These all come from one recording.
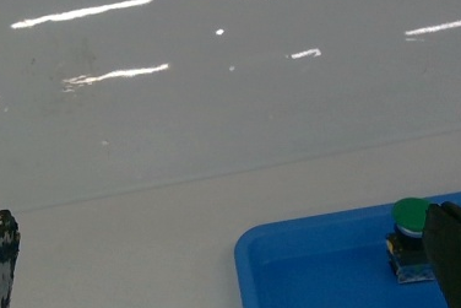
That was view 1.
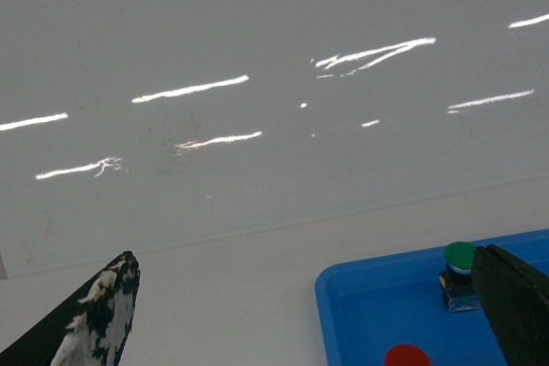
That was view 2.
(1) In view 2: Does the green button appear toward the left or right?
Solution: right
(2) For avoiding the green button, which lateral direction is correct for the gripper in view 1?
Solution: left
